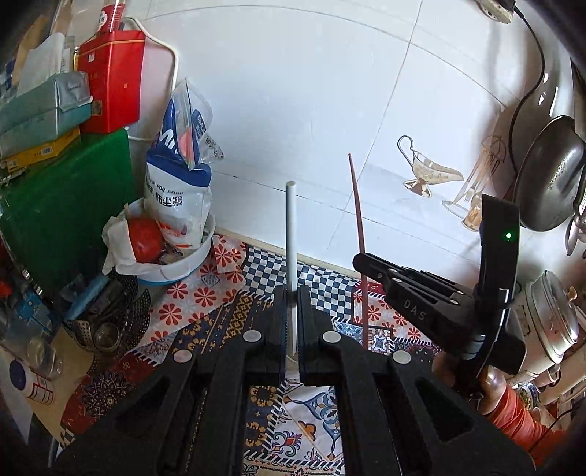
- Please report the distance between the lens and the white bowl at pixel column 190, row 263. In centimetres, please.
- approx. 32.6 cm
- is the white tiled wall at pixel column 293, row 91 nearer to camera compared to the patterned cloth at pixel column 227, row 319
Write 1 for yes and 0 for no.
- 1
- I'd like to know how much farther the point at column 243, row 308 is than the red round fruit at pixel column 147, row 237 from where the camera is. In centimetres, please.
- approx. 9.5 cm
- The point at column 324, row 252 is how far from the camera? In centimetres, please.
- approx. 44.7 cm
